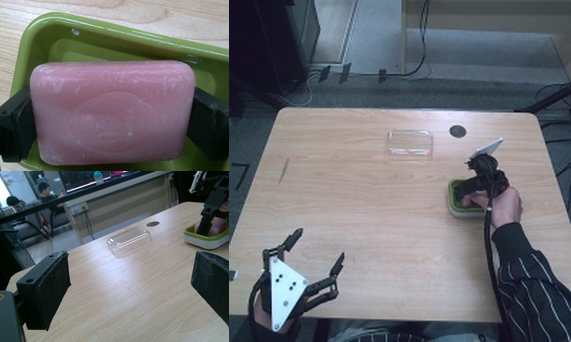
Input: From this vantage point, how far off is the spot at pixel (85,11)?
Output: The camera is 11.2 cm from the spot at pixel (85,11).
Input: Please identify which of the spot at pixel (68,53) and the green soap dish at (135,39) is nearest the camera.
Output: The green soap dish at (135,39) is the nearer one.
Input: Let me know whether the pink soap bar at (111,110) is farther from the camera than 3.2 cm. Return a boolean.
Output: True
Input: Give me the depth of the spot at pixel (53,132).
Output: The spot at pixel (53,132) sits about 7.1 cm away.
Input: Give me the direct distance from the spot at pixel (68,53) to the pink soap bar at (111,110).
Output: Roughly 5.8 cm in a straight line.
